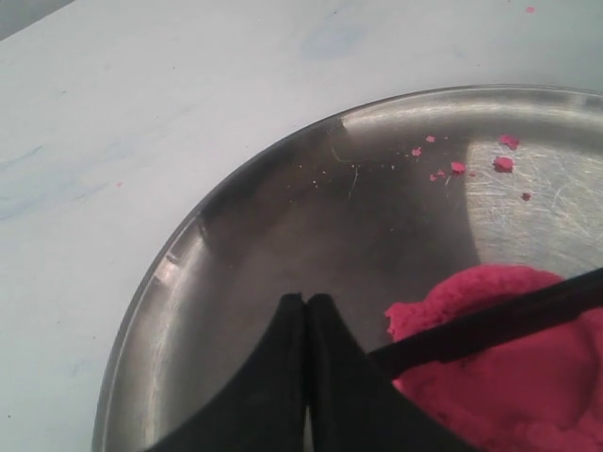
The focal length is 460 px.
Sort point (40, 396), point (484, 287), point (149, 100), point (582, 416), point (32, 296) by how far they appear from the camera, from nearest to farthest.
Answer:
point (582, 416) → point (484, 287) → point (40, 396) → point (32, 296) → point (149, 100)

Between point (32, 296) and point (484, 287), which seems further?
point (32, 296)

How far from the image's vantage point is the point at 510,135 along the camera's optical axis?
0.212m

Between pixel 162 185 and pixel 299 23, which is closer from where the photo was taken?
pixel 162 185

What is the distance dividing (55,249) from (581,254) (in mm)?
217

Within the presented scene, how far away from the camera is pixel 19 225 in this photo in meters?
0.227

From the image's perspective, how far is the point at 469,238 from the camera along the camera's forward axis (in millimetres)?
181

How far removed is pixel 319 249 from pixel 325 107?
10.4cm

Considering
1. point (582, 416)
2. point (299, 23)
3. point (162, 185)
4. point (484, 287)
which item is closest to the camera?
point (582, 416)

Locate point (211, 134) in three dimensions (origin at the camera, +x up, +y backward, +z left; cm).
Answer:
(4.0, -26.1, 5.0)

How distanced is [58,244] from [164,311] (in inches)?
3.08

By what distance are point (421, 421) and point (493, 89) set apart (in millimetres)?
193

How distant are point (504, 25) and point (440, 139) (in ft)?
0.421

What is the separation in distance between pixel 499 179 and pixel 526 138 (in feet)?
0.088

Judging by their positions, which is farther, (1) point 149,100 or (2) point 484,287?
(1) point 149,100

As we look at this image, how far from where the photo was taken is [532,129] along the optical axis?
0.210 metres

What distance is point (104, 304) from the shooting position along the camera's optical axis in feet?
0.614

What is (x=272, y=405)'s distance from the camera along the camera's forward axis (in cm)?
7.0

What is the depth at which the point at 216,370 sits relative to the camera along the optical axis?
0.159 meters

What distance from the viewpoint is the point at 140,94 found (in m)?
0.303

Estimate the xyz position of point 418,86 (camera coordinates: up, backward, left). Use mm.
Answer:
(67, -262, -67)

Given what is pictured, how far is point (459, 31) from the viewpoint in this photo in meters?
0.299

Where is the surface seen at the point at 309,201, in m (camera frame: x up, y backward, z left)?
(0.001, -0.206, -0.004)
